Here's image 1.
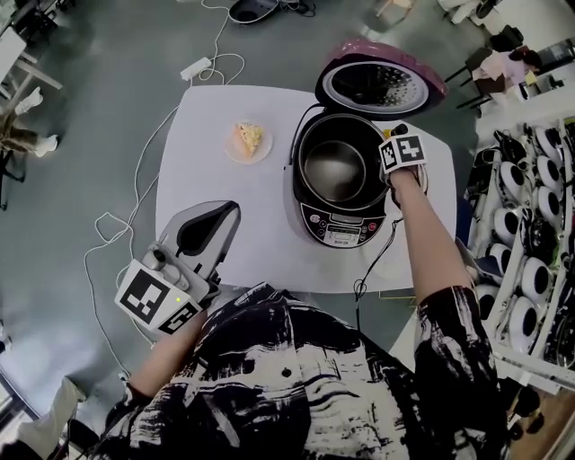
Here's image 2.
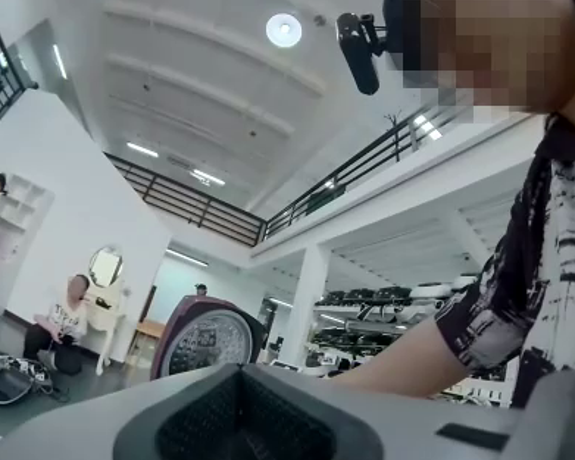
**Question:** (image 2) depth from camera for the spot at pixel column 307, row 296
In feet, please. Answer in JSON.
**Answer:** {"value_ft": 8.7}

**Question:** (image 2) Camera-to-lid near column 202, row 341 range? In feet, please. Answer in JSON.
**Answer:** {"value_ft": 1.3}

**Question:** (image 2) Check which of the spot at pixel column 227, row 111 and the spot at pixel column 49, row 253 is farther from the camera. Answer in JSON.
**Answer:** {"value": "spot at pixel column 227, row 111"}

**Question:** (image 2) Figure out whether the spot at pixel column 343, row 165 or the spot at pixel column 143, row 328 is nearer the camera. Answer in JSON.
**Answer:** {"value": "spot at pixel column 143, row 328"}

